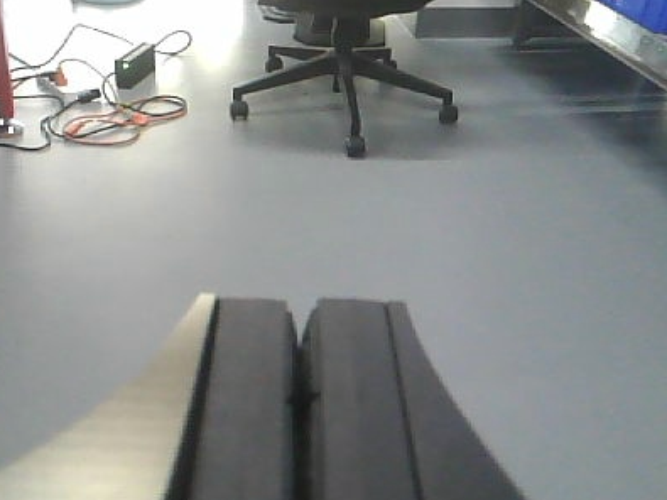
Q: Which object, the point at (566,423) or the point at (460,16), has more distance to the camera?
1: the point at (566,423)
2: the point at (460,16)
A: 2
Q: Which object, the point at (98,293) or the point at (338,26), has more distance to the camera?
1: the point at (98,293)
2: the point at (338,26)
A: 2
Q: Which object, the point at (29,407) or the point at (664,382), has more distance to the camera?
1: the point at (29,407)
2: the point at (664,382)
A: 2
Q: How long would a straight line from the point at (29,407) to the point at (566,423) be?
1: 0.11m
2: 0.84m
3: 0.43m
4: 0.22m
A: 2
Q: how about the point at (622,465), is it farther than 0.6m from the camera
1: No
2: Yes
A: 2
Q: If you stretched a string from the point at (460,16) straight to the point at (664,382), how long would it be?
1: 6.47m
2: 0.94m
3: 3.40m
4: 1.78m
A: 4
